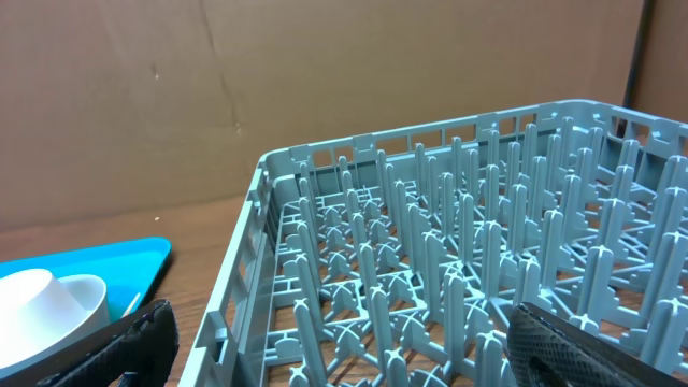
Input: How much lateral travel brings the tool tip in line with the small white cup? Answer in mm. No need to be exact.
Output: left by 261 mm
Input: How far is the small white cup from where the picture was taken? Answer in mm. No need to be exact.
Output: around 313 mm
